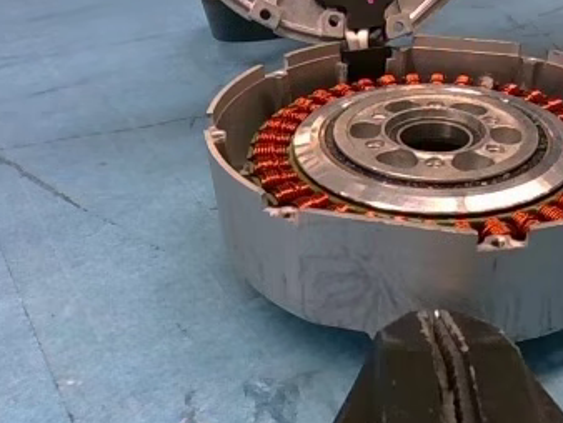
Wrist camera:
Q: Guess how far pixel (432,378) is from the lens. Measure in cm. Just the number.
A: 7.7
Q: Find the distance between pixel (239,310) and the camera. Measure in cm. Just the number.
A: 14.2
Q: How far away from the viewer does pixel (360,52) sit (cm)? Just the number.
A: 17.3
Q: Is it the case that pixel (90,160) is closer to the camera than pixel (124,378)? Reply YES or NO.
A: NO.
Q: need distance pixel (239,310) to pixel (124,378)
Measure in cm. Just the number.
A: 2.7
